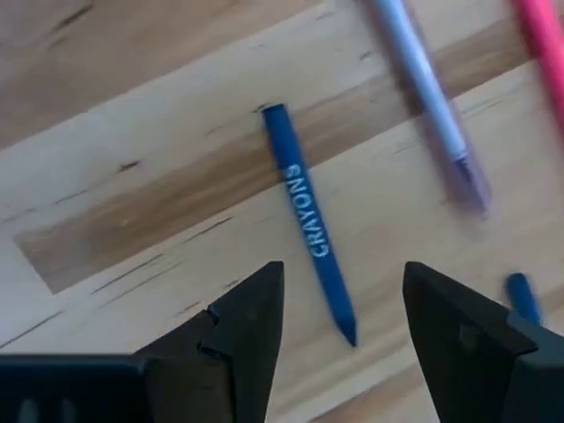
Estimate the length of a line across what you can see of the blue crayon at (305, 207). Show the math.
Physical size: about 8.8 cm
Edges: (272, 106), (349, 343)
Size in the image = sqrt((349 - 272)^2 + (343 - 106)^2) = 249 px
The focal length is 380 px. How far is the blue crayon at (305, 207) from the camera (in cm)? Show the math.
Distance = focal length * physical size / size in the image = 380 * 8.8 / 249 = 13.4 cm
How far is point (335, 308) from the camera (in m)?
0.14
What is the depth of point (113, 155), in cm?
11.5
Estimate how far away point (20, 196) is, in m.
0.11
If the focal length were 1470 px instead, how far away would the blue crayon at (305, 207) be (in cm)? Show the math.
Distance = focal length * physical size / size in the image = 1470 * 8.8 / 249 = 52.0 cm
